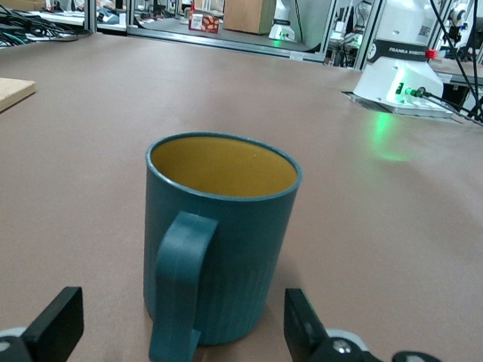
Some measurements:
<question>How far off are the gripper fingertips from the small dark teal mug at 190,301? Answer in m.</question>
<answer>~0.030m.</answer>
